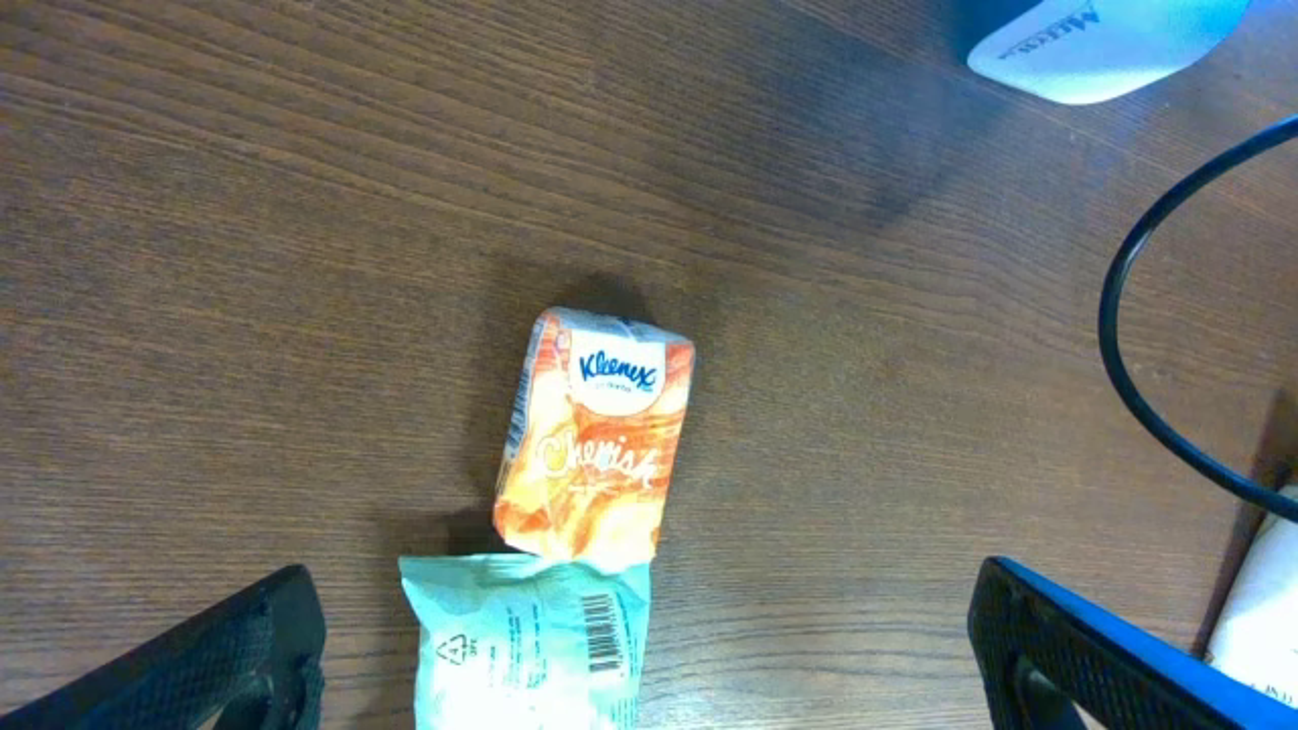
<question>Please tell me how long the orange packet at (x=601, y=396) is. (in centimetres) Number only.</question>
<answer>7.9</answer>
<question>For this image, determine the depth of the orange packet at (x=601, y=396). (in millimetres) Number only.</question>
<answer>208</answer>
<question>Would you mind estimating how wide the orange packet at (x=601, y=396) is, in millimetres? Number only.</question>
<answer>53</answer>
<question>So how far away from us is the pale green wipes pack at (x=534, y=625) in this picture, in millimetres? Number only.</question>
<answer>203</answer>
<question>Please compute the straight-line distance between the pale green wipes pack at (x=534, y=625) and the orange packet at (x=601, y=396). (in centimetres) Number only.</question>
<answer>7.4</answer>
